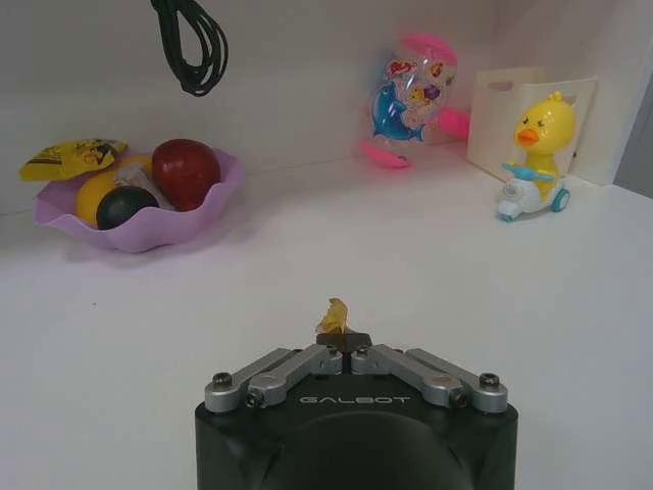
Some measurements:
What's the distance from my viewpoint to the spot at pixel column 579, row 296?
Answer:
Depth: 0.315 m.
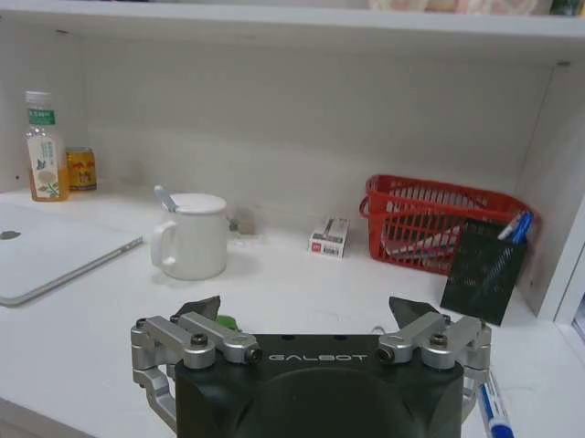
What's the distance from my viewpoint to the spot at pixel column 311, row 86?
Answer:
Depth: 0.690 m.
